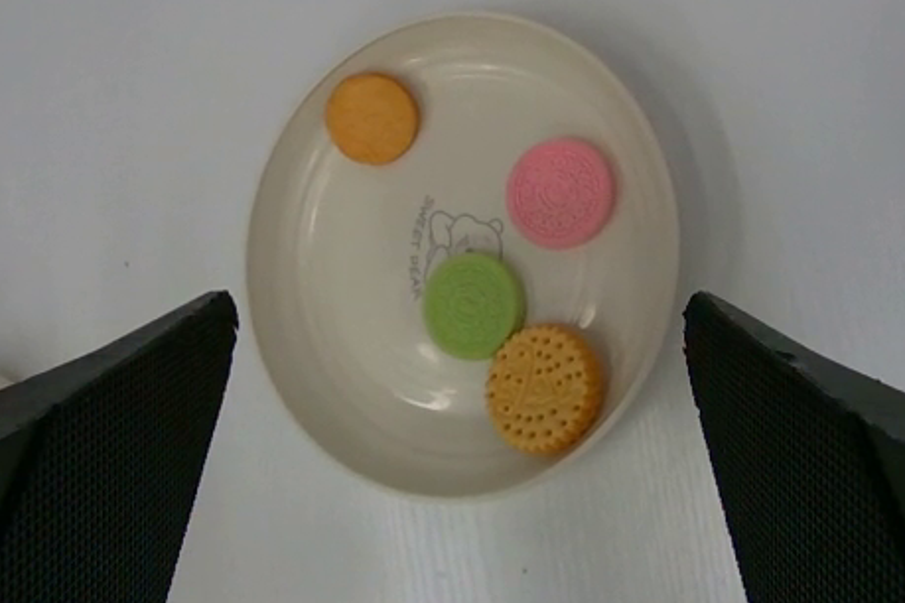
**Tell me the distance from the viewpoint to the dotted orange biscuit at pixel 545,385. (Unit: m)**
The camera is separated from the dotted orange biscuit at pixel 545,385 by 0.286 m.

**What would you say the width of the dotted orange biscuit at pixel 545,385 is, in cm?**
In reality, the dotted orange biscuit at pixel 545,385 is 4.6 cm wide.

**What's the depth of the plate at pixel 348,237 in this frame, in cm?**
The distance between the lens and the plate at pixel 348,237 is 35.3 cm.

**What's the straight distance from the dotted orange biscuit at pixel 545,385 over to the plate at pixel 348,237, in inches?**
The distance of the dotted orange biscuit at pixel 545,385 from the plate at pixel 348,237 is about 4.7 in.

